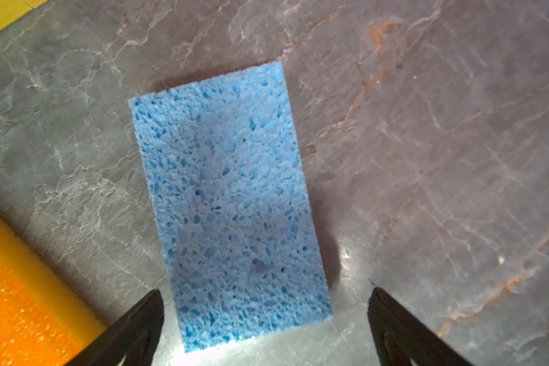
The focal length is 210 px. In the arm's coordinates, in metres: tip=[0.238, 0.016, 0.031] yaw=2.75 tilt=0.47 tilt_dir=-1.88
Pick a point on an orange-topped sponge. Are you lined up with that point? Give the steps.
Orange-topped sponge: at (32, 325)
Where the gripper would land: (264, 293)
Error right in the picture ≈ -0.113 m
Error up in the picture ≈ -0.014 m
Picture right, in the arm's axes = (cos(yaw), sin(yaw)) = (cos(2.75), sin(2.75)) = (-0.924, 0.382)
Picture up, in the arm's axes = (-sin(yaw), cos(yaw)) = (-0.382, -0.924)
Move = error right · picture right + error up · picture up = -0.113 · (-0.924, 0.382) + (-0.014) · (-0.382, -0.924) = (0.110, -0.030) m
Target = tip + move = (0.238, 0.016) + (0.110, -0.030) = (0.348, -0.014) m
Distance to move = √(0.110² + (-0.030)²) = 0.114 m
Lined up (within 0.02 m)? 0.114 ≥ 0.02, so no
